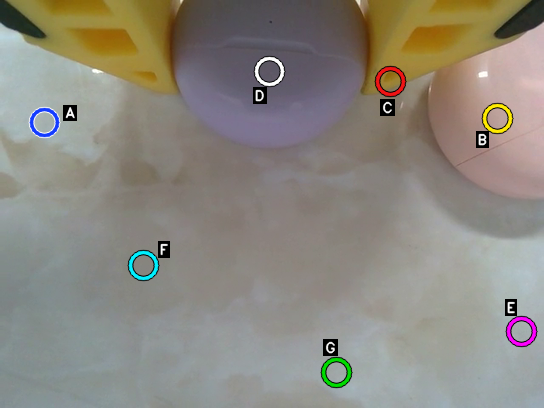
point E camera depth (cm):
8.7
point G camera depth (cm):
8.3
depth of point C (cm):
8.3
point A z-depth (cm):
9.1
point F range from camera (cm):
8.6
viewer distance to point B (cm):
7.8
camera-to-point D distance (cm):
7.4
